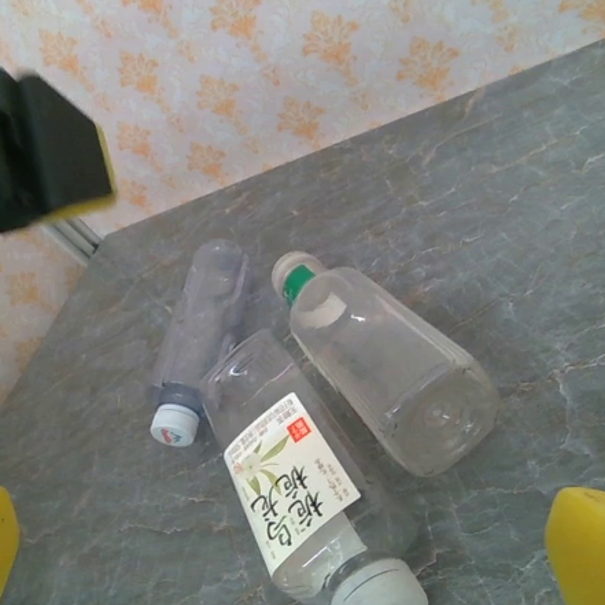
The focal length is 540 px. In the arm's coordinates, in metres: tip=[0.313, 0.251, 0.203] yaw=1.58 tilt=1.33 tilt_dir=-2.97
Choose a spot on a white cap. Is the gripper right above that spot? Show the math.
White cap: pixel (174, 425)
Where the gripper would land: below the image
Gap right in the image ≈ -0.183 m
Gap up in the image ≈ 0.174 m
Image right, in the arm's axes = (cos(yaw), sin(yaw)) = (cos(1.58), sin(1.58)) = (-0.009, 1.000)
Image up, in the arm's axes = (-sin(yaw), cos(yaw)) = (-1.000, -0.009)
Move = gap right × image right + gap up × image up = -0.183 × (-0.009, 1.000) + 0.174 × (-1.000, -0.009) = (-0.172, -0.185) m
Target = tip + move = (0.313, 0.251) + (-0.172, -0.185) = (0.141, 0.066) m
Length of the move = √((-0.172)² + (-0.185)²) = 0.253 m
Lined up (within 0.02 m)? 0.253 ≥ 0.02, so no
